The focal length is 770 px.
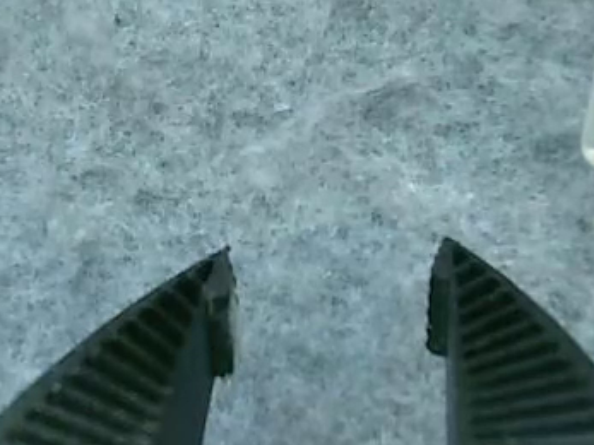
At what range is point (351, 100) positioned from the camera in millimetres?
137

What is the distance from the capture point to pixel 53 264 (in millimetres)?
144

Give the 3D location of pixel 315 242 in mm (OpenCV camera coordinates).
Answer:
(3, 3, 138)

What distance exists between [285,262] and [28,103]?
58 mm

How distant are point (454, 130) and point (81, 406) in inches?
3.05

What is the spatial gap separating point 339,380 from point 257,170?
4.0cm

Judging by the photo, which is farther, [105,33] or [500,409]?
[105,33]

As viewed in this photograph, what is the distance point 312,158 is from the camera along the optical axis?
138mm

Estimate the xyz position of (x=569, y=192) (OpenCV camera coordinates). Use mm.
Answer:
(46, -5, 132)

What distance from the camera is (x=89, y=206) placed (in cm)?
14.4

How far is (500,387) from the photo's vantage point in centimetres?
9.6

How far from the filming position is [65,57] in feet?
0.474

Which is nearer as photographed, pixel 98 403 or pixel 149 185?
pixel 98 403

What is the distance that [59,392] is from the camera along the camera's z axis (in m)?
0.094

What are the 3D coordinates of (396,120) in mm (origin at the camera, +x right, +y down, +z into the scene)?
(18, -18, 136)

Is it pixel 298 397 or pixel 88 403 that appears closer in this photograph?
pixel 88 403

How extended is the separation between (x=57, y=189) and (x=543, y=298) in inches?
3.52

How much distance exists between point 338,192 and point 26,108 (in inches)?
2.44

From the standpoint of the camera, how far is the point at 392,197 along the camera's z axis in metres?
0.136

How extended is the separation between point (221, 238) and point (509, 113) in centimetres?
5.5

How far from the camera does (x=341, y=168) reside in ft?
0.451
